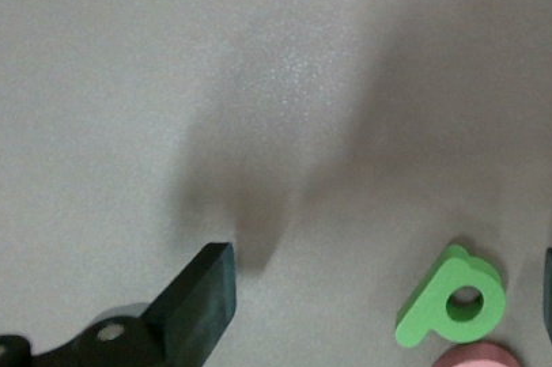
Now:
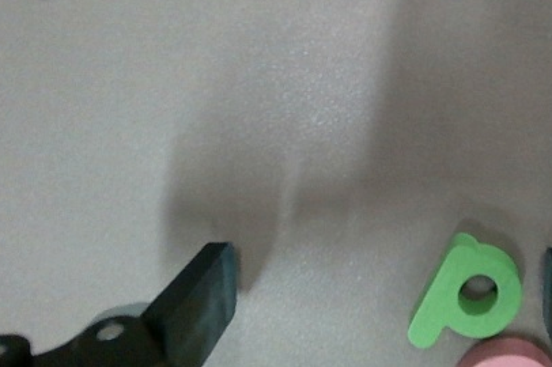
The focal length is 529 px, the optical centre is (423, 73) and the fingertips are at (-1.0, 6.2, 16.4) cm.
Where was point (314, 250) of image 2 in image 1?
[311, 245]
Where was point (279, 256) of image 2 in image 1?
[278, 248]
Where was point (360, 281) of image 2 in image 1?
[353, 279]
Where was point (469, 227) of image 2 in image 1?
[462, 240]
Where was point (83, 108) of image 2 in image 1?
[102, 86]
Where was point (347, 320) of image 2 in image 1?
[338, 317]
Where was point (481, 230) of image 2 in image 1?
[473, 243]
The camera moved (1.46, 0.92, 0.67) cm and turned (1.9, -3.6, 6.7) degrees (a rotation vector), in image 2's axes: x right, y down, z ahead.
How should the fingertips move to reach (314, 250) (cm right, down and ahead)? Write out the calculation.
Match in image 1: (311, 245)
Lens distortion: small
Corrected for the turn = (311, 245) rotated by (-1.9, 3.6, -6.7) degrees = (366, 273)
Parallax in x = 366 - 314 = 52 px
Pixels from centre = 366 - 423 = -57 px
Depth = (focal length · move right - pixels from centre · move ahead) / parallax = (529 · 1.46 - (-57) · 0.67) / 52 = (772.34 - (-38.19)) / 52 = 810.53 / 52 = 15.6 cm
Right of the camera = (x - centre x) · depth / focal length = (314 - 423) · 15.6 / 529 = -3.2 cm
Down from the camera = (y - centre y) · depth / focal length = (250 - 73) · 15.6 / 529 = 5.2 cm
Offset = (right, down, depth) - fingertips = (-3.2, 5.2, 15.6) - (-1.0, 6.2, 16.4) = (-2.2, -1.0, -0.8) cm
Between the fingers? maybe
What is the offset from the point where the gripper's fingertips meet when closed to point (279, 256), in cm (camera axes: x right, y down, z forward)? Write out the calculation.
Match in image 1: (278, 248)
Lens distortion: small
Corrected for the turn = (278, 248) rotated by (-1.9, 3.6, -6.7) degrees = (334, 279)
Parallax in x = 334 - 279 = 55 px
Pixels from centre = 334 - 423 = -89 px
Depth = (focal length · move right - pixels from centre · move ahead) / parallax = (529 · 1.46 - (-89) · 0.67) / 55 = (772.34 - (-59.63)) / 55 = 831.97 / 55 = 15.1 cm
Right of the camera = (x - centre x) · depth / focal length = (279 - 423) · 15.1 / 529 = -4.1 cm
Down from the camera = (y - centre y) · depth / focal length = (256 - 73) · 15.1 / 529 = 5.2 cm
Offset = (right, down, depth) - fingertips = (-4.1, 5.2, 15.1) - (-1.0, 6.2, 16.4) = (-3.1, -1.0, -1.3) cm
Between the fingers? maybe
